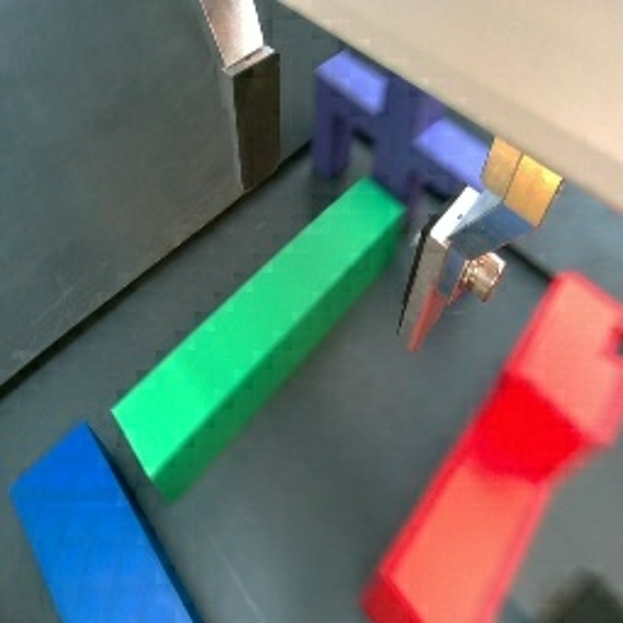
camera-to-point [487, 315] distance	0.269 m
nearer of point [512, 283] and point [225, 439]	point [225, 439]
point [616, 448] camera range	0.226 m
estimated depth of point [132, 249]	0.263 m
point [37, 137] z-depth	0.230 m
depth to point [468, 378]	0.246 m
